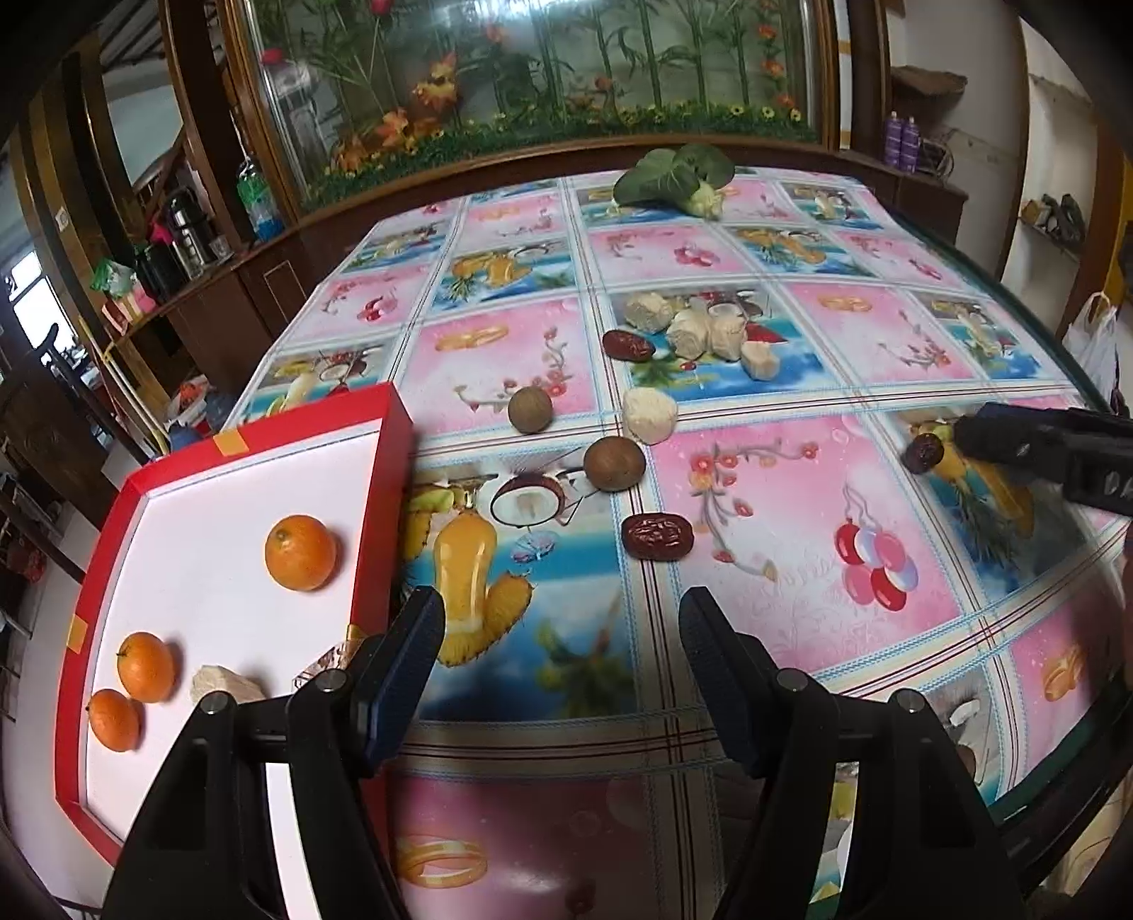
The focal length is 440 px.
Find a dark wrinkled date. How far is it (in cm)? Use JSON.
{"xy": [655, 538], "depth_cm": 16.4}
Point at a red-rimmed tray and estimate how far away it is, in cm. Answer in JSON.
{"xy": [206, 589], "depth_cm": 17.0}
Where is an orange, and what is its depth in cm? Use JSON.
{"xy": [301, 550], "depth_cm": 15.1}
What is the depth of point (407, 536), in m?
0.20
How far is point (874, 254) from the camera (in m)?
0.34
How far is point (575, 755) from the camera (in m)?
0.12
